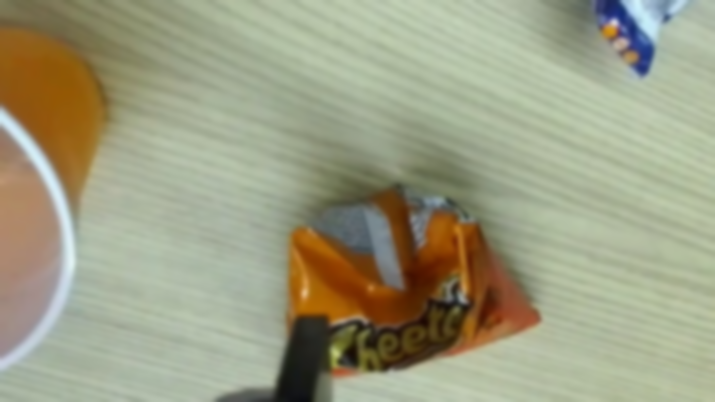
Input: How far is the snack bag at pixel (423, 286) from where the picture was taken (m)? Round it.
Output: 0.26
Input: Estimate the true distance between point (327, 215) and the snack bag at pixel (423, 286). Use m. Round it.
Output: 0.05
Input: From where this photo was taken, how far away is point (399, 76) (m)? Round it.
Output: 0.30
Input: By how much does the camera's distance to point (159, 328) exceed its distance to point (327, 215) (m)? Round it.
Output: 0.05
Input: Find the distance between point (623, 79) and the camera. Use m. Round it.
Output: 0.30
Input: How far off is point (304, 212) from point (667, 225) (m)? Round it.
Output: 0.16
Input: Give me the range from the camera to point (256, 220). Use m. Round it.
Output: 0.31
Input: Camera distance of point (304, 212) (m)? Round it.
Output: 0.31
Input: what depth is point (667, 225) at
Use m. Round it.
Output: 0.33
